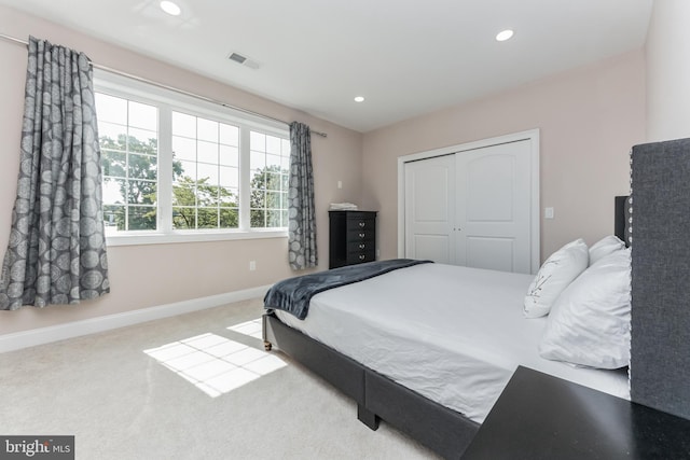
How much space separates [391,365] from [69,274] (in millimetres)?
2627

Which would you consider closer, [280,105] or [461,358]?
[461,358]

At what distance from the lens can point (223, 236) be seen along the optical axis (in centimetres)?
331

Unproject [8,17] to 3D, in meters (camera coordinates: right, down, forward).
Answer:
(-2.49, -1.57, 2.10)

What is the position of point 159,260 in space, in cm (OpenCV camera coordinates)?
(-186, 30, 284)

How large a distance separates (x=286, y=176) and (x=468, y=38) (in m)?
2.63

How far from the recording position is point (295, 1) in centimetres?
202

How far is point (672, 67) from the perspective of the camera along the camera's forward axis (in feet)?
5.15

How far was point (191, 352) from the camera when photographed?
6.81 feet

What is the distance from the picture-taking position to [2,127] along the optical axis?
6.85 feet

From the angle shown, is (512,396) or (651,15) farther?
(651,15)

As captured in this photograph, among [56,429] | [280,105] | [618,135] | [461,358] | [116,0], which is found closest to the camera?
[461,358]

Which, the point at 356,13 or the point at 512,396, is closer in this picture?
the point at 512,396

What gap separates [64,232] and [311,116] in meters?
3.07

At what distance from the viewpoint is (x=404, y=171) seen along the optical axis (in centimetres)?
441

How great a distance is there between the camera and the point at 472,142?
362 centimetres

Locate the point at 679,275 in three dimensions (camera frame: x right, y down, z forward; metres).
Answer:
(0.70, 0.10, 0.60)

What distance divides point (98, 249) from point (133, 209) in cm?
51

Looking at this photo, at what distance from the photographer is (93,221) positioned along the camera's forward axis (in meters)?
2.36

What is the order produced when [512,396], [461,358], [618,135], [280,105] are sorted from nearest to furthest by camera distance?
[512,396]
[461,358]
[618,135]
[280,105]

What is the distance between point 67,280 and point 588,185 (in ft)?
15.6

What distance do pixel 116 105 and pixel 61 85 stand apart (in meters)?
0.42

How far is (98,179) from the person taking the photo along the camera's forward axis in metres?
2.43
